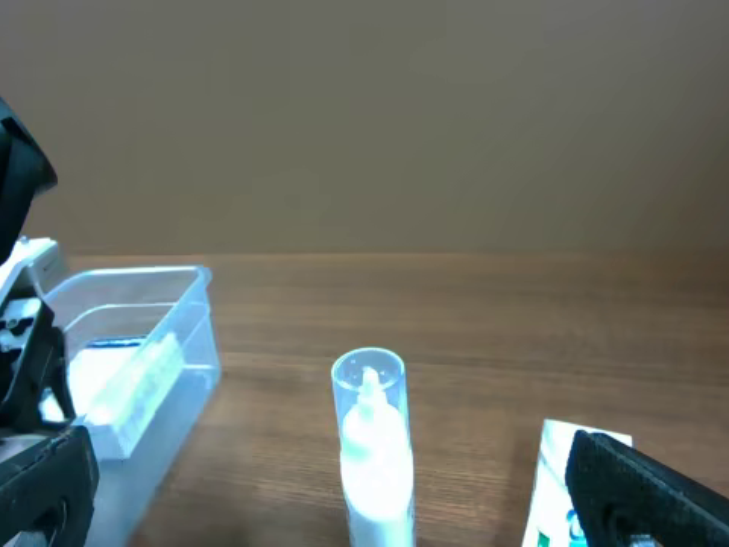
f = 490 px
Can you tell if the bottle @ 372,442 is more than 9 centimetres away from the camera?

Yes.

Could you work out the distance between the bottle @ 372,442 and pixel 403,91 in cm? Round it. Don't use digits.

Forty-three centimetres.

Let me know the depth of pixel 590,151. Use cm. Round it. Don't use digits.

Fifty-three centimetres.

I wonder if pixel 561,172 is further away from the camera than pixel 728,348.

Yes.

